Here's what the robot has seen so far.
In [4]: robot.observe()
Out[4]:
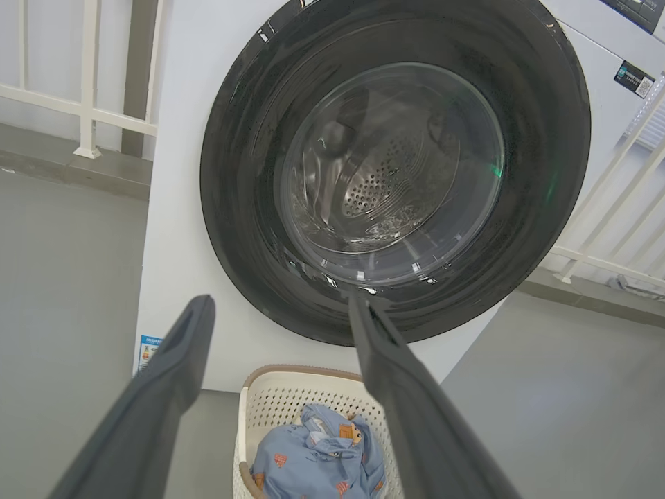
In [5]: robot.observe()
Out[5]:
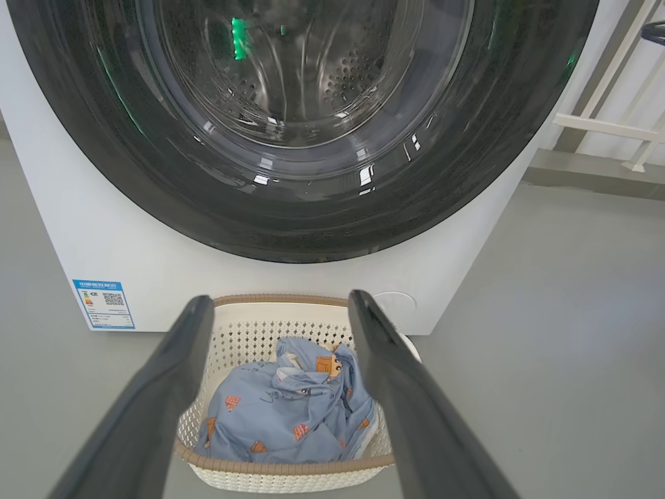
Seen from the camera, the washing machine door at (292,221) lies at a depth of 38.8 cm.
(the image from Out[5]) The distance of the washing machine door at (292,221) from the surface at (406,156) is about 14.4 cm.
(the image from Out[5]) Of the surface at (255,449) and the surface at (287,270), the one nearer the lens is the surface at (255,449).
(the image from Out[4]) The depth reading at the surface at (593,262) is 180.5 cm.
